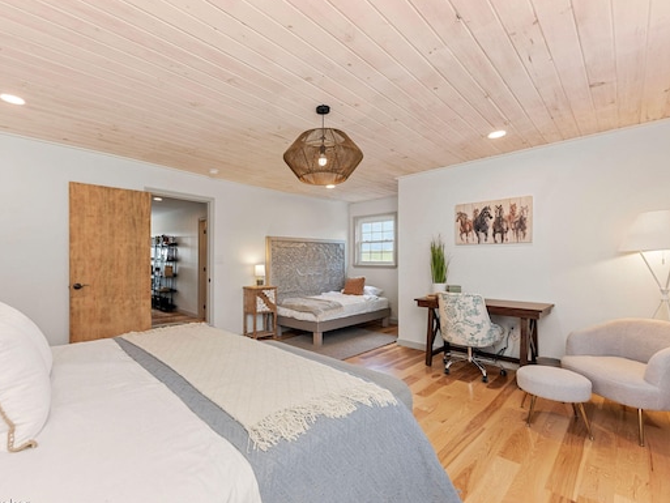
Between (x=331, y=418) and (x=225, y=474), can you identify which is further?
(x=331, y=418)

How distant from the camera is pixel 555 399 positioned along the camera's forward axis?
7.88ft

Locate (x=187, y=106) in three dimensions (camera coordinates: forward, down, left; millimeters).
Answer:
(2373, -1111, 1145)

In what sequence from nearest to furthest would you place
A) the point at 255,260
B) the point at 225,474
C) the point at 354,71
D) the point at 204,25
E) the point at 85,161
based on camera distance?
the point at 225,474 → the point at 204,25 → the point at 354,71 → the point at 85,161 → the point at 255,260

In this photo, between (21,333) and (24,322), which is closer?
(21,333)

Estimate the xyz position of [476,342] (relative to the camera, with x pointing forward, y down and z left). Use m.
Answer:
(3.41, 0.92, -1.38)

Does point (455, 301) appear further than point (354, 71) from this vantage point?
Yes

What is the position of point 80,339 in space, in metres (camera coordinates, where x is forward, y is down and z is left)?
(3.08, 0.91, 2.64)

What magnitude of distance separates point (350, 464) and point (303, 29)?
6.40ft

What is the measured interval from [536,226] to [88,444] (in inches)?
164

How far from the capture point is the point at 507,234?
3.94 m

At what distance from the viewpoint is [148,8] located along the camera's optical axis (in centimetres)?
143

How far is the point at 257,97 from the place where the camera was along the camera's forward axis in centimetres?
229

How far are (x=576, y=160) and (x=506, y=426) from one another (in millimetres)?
2706

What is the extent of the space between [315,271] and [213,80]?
13.9 ft

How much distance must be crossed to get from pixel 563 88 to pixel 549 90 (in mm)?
84

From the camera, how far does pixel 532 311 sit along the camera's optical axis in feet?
10.8

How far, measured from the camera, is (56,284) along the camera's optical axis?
9.86 ft

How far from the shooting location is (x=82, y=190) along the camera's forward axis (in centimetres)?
314

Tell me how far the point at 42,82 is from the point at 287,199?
12.4 feet

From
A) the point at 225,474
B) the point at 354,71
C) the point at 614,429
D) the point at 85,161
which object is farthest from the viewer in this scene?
the point at 85,161

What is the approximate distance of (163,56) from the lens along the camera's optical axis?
5.86 feet

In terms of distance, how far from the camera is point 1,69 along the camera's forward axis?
179cm
